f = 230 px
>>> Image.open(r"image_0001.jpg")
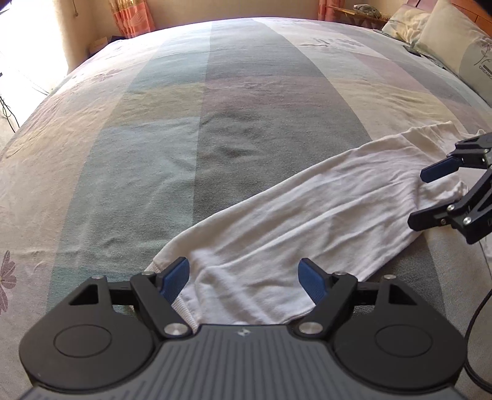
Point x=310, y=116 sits 310 millimetres from the camera.
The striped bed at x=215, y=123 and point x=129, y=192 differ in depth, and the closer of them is point x=129, y=192.
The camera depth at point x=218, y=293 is 174 millimetres.
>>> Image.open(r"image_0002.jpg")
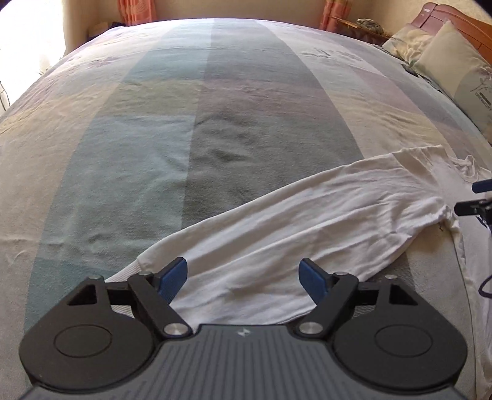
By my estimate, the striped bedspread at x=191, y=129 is 292 millimetres from the camera.
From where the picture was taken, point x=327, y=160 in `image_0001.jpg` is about 247 millimetres away.
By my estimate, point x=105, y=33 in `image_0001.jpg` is 1468 millimetres from the camera.
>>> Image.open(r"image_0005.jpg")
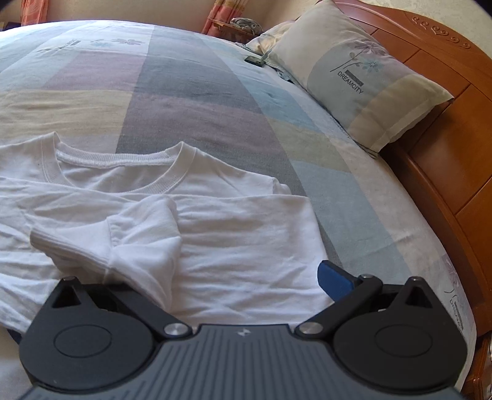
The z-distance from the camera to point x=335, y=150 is 468 millimetres.
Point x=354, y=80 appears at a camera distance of 546 millimetres.
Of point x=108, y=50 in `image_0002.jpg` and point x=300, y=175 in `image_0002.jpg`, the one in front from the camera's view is point x=300, y=175 in `image_0002.jpg`.
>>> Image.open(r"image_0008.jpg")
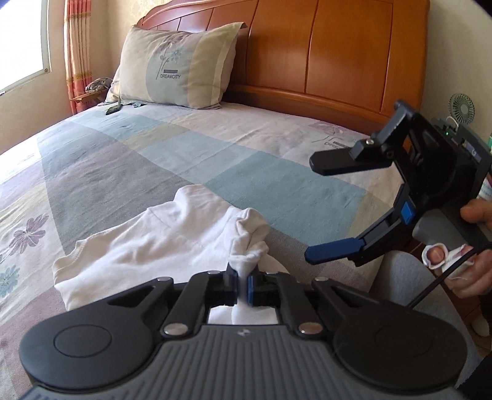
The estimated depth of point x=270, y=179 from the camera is 394 millimetres.
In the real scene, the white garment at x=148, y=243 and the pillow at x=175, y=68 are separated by 748 millimetres, point to point.
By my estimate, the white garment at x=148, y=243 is 239 millimetres from the camera.
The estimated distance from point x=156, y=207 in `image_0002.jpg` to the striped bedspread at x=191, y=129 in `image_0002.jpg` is 129 millimetres.
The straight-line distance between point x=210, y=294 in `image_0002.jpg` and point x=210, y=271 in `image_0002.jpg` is 21 millimetres.
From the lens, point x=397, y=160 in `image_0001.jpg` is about 249 millimetres away.
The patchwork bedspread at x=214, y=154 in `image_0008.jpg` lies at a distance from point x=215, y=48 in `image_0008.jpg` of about 481 millimetres.
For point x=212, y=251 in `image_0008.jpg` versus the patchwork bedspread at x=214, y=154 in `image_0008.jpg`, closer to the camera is point x=212, y=251 in `image_0008.jpg`.
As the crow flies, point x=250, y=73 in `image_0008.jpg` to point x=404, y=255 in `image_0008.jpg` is 800 millimetres.
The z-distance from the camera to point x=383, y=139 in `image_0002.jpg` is 331 millimetres.
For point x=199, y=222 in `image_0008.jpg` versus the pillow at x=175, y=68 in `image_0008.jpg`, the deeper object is the pillow at x=175, y=68 in `image_0008.jpg`.
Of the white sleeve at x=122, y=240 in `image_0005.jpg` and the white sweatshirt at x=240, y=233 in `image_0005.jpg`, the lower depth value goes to the white sleeve.
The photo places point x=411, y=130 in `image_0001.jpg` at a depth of 286 millimetres.
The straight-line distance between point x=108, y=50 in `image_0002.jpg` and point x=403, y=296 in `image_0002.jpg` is 934 millimetres.
